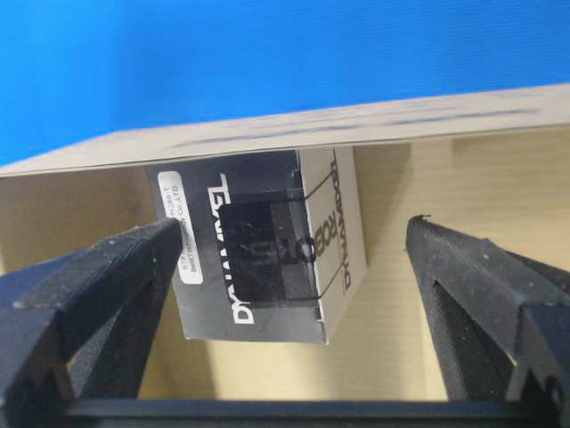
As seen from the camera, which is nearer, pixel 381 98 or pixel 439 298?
pixel 439 298

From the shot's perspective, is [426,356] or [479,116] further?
[426,356]

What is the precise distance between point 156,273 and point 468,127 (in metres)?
0.078

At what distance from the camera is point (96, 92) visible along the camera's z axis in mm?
219

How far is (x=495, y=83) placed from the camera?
174 millimetres

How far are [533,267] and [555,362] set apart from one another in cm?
3.7

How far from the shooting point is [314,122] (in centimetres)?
16.5

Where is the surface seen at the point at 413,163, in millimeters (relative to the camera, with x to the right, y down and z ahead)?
(43, -19, 190)

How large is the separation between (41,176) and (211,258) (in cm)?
9.0

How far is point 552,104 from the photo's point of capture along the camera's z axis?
13.1cm

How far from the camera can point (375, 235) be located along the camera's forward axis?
20.2cm

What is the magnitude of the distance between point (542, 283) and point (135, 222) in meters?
0.171

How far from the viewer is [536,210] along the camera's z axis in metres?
0.183

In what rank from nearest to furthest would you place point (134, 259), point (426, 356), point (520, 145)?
point (134, 259), point (520, 145), point (426, 356)

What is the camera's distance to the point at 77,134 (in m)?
0.228

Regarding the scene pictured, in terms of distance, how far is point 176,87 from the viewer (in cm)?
20.8

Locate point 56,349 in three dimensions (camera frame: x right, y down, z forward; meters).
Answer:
(-0.032, 0.018, 0.083)
